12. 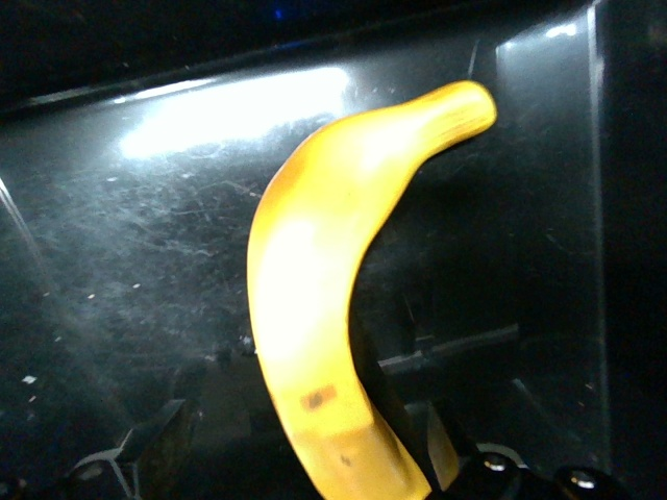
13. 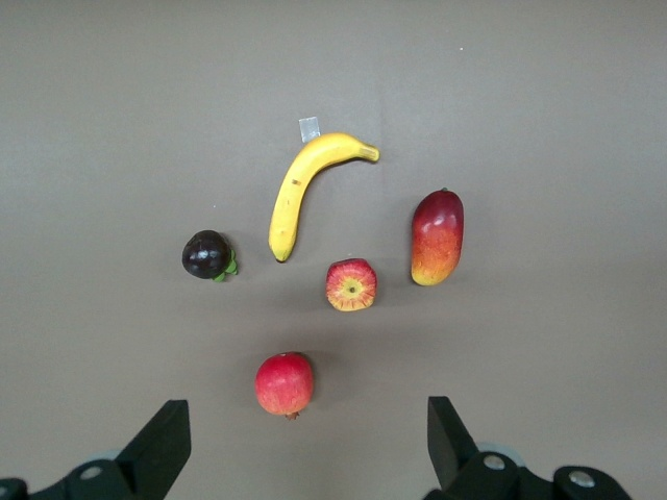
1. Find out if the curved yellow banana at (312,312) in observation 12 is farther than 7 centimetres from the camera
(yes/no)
Yes.
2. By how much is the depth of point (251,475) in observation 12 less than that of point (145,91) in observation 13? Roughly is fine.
34 centimetres.
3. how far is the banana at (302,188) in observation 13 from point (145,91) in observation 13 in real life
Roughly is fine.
25 centimetres.
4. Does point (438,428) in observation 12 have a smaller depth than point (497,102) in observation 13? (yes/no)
Yes.
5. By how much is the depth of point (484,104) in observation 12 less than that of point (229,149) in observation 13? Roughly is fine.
40 centimetres.
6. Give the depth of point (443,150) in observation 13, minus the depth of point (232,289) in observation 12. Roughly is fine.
36 centimetres.
